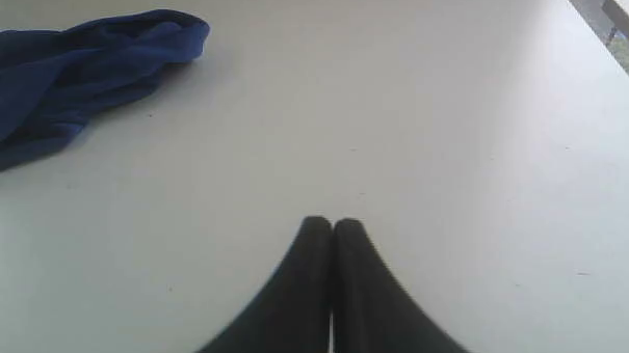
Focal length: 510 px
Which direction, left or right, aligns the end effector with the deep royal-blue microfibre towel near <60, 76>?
Left.

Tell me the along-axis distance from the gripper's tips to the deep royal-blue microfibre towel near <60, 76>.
Roughly 31.0 cm.

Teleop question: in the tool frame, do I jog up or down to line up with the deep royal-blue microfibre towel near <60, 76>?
Down.

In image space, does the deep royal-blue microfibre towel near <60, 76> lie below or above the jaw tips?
Above.

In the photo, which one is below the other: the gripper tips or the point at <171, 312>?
The point at <171, 312>.

